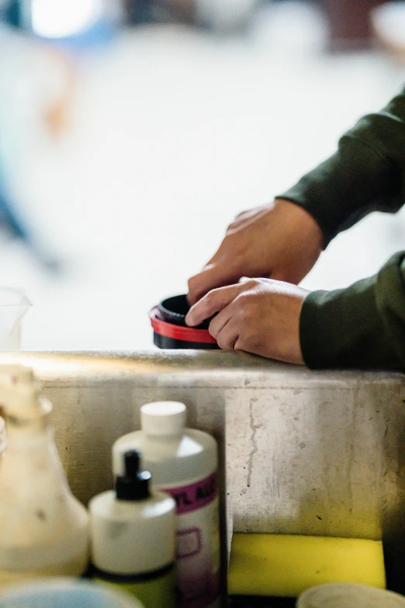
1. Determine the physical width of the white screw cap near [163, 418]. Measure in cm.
3.1 cm
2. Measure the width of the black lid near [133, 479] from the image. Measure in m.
0.021 m
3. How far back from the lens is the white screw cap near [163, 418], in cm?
65.8 cm
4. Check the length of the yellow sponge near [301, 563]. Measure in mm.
114 mm
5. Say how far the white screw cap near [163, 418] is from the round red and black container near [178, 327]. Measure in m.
0.190 m
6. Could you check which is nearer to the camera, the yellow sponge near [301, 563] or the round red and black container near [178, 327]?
The yellow sponge
